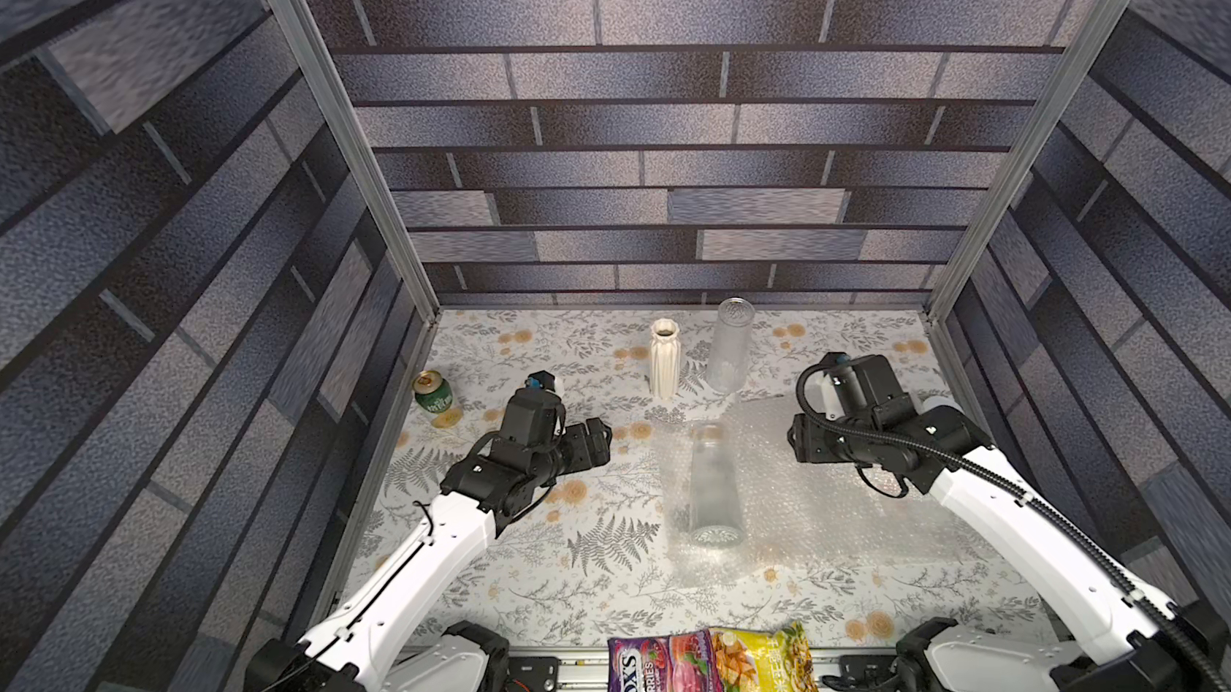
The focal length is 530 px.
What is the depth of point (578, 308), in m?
1.245
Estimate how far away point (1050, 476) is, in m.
0.908
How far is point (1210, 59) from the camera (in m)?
0.646
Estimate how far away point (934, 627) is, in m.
0.677
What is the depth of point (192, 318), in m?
0.627
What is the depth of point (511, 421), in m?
0.614
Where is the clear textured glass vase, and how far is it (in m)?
(729, 364), 1.007 m
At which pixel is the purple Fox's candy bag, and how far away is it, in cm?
(657, 688), 72.8 cm
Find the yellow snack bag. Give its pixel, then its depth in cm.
(769, 678), 72.8 cm
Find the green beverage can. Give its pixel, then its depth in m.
(433, 393), 0.955 m
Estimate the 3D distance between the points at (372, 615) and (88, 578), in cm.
32.8
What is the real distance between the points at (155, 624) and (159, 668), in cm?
5.6
